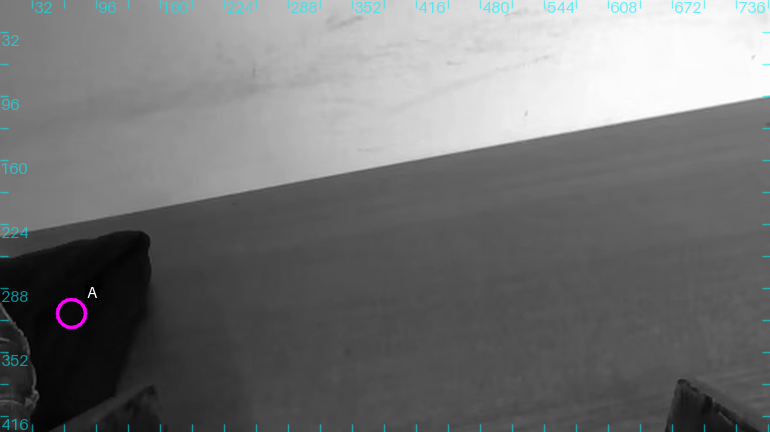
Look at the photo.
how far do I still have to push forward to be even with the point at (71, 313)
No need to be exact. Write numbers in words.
nine inches
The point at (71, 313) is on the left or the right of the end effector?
left
